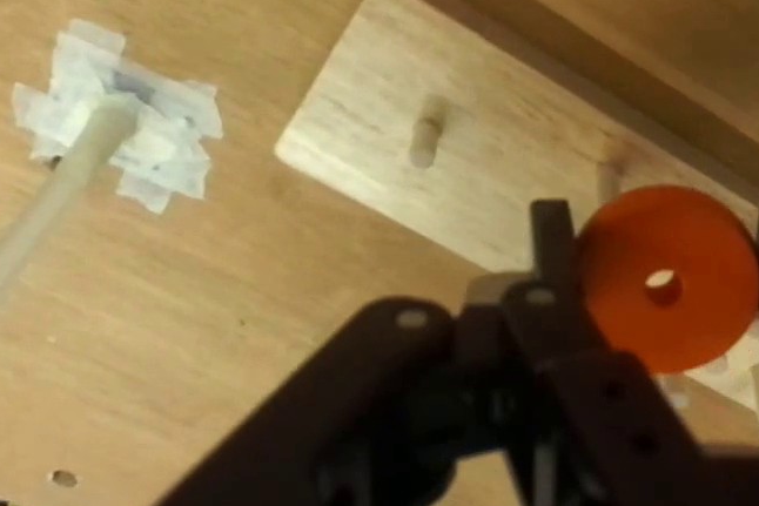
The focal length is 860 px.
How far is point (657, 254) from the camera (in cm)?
16.0
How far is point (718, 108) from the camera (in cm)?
19.9
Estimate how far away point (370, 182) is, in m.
0.201
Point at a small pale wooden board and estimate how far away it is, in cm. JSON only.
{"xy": [423, 62], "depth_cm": 18.3}
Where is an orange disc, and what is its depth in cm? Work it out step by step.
Location: (669, 262)
Edges: (652, 187), (688, 368)
Size in pixels = sqrt((688 - 652)^2 + (368 - 187)^2) = 185 px
True size: about 3.5 cm
Distance = focal length * true size / size in pixels = 860 * 3.5 / 185 = 16.3 cm
